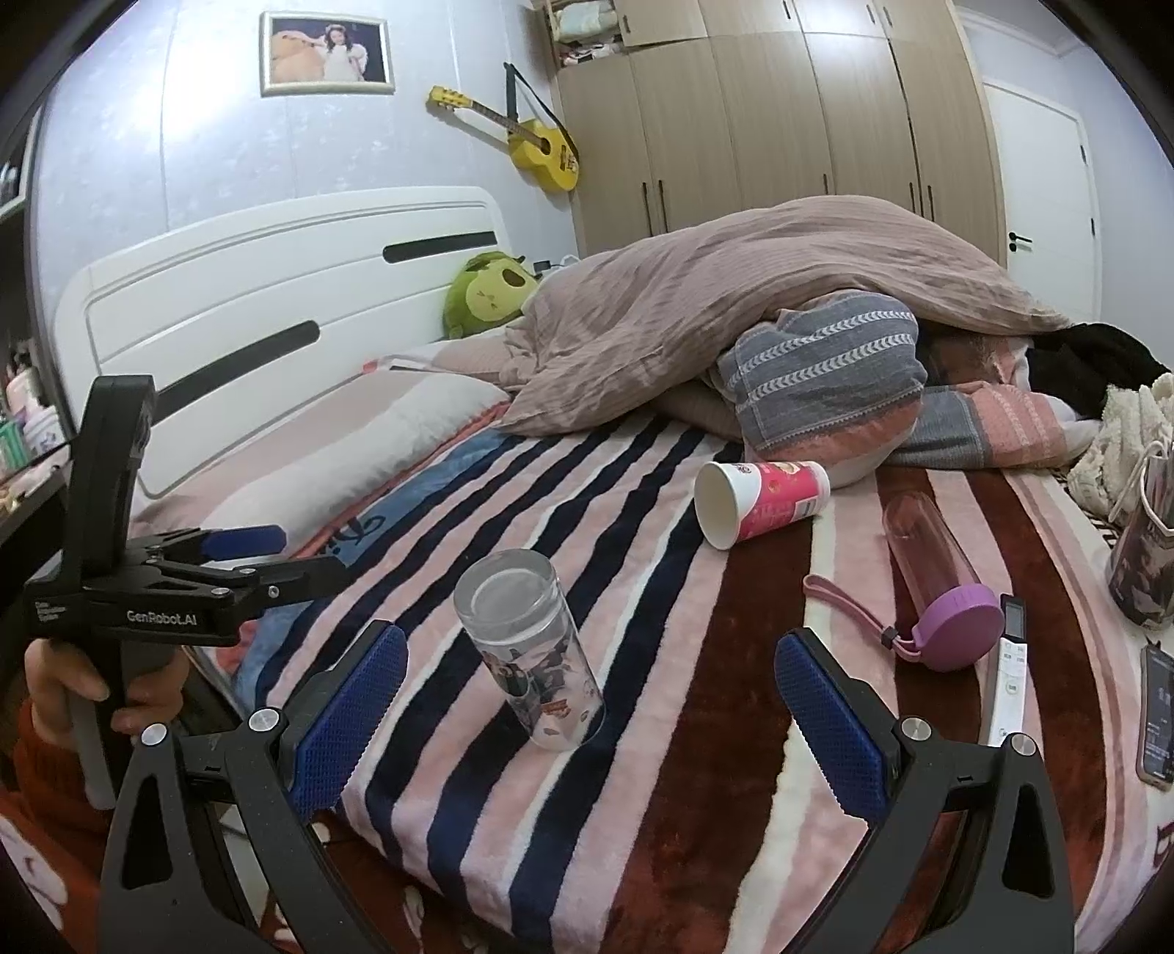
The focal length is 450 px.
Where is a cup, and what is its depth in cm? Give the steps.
Pixel: (511, 604)
Endpoints: (488, 668), (577, 633)
Apparent size = √((577 − 488)² + (668 − 633)²) = 96 px
Physical size ≈ 5.2 cm
Depth = focal length × physical size / apparent size = 450 × 5.2 / 96 = 24.4 cm
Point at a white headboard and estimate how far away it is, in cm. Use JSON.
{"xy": [250, 312], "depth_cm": 71.2}
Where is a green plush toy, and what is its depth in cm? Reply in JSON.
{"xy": [491, 289], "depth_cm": 121.6}
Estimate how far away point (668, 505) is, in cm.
49.8
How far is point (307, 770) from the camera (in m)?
0.062
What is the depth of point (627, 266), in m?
0.763
